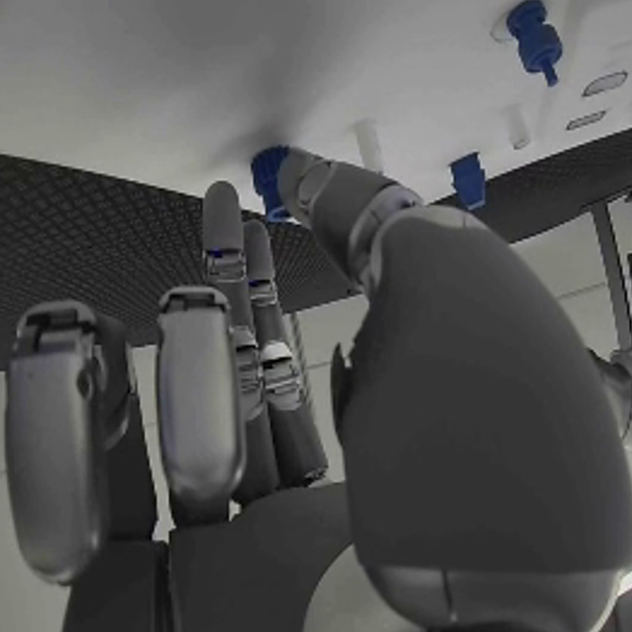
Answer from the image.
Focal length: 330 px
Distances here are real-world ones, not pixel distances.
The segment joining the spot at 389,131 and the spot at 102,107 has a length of 11.6cm.
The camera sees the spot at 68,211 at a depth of 12.7cm.
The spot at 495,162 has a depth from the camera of 20.2cm.
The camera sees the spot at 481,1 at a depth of 7.1cm.
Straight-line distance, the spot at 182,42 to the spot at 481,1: 8.5cm.
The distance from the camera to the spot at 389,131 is 13.8cm.
